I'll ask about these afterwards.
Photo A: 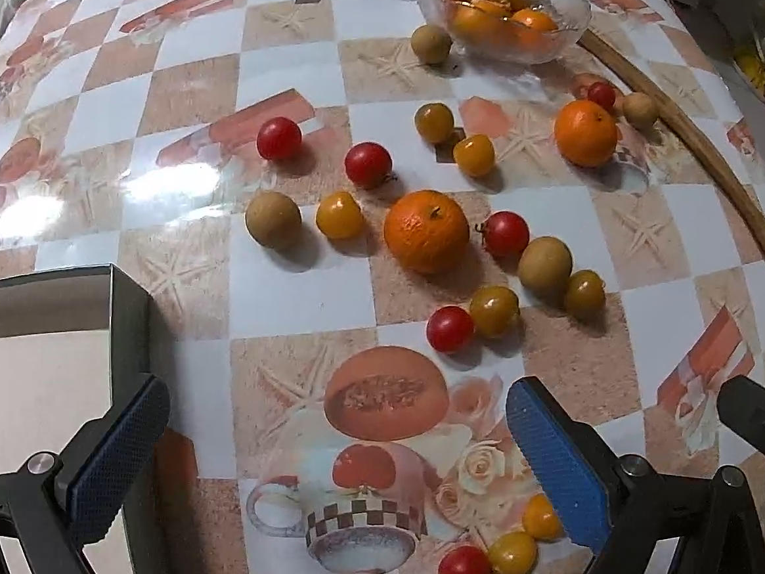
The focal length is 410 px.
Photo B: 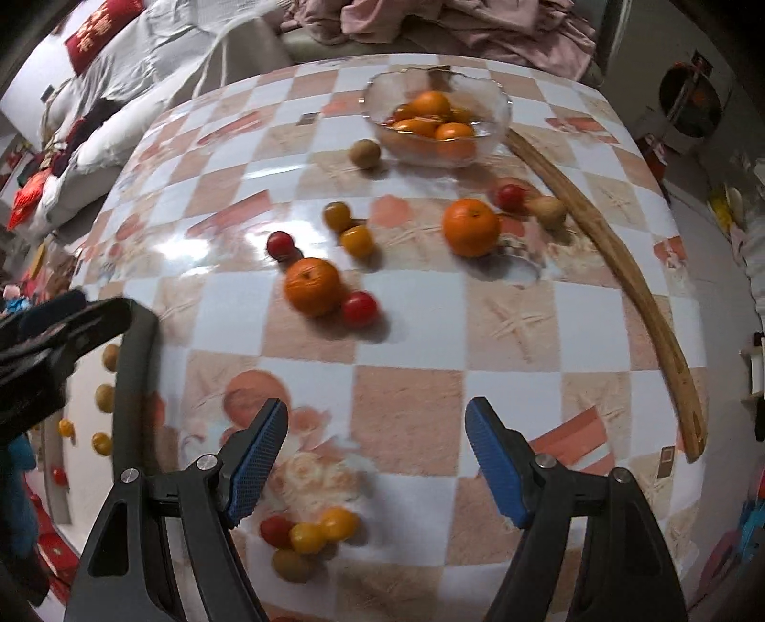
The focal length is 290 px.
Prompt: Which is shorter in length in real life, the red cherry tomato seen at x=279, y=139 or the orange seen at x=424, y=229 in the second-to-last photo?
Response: the red cherry tomato

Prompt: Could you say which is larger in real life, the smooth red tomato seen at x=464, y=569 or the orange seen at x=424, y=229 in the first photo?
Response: the orange

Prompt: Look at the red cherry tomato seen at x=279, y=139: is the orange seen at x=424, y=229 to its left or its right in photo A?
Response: right

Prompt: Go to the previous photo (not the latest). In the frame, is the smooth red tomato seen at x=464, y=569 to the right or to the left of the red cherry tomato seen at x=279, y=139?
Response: right

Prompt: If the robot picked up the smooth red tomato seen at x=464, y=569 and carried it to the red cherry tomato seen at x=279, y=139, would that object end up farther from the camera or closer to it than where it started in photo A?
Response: farther

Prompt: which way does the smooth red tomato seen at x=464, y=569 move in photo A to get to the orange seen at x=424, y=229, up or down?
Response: up

